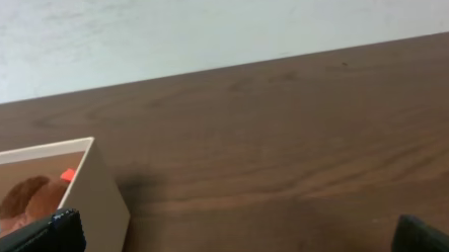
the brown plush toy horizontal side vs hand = Left.
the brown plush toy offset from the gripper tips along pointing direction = 12.4 cm.
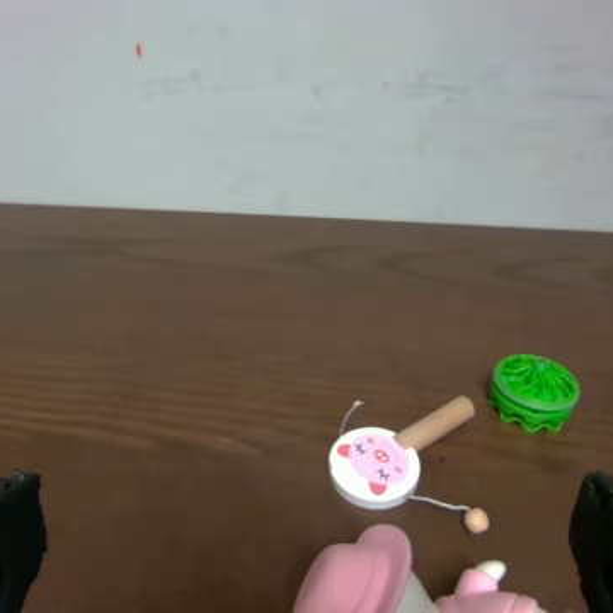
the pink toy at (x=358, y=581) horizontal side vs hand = Right.
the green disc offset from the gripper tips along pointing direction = 21.3 cm.
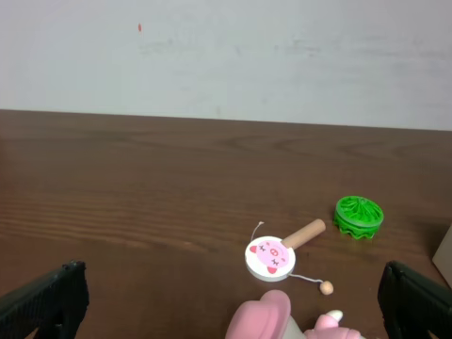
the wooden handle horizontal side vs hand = Right.
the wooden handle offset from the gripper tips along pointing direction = 20.3 cm.
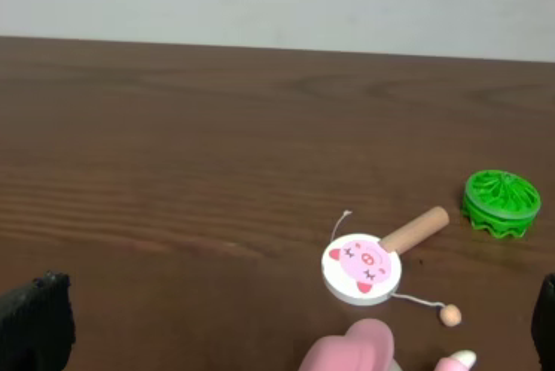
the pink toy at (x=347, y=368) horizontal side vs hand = Right.
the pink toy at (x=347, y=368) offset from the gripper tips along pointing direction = 6.6 cm.
